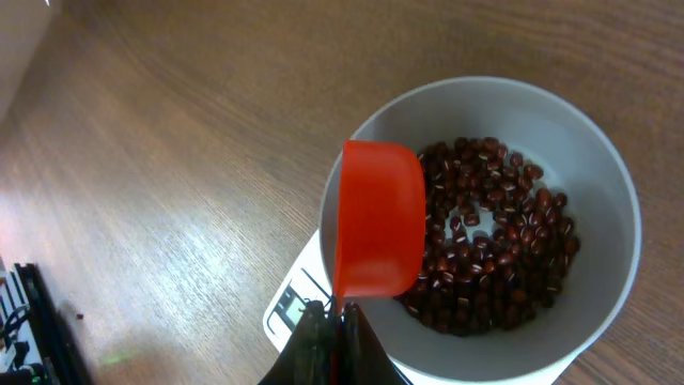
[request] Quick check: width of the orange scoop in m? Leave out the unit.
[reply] 0.027
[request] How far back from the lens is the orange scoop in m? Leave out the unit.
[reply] 0.108
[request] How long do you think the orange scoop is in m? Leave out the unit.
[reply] 0.051
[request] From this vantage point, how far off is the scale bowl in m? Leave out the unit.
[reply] 0.149
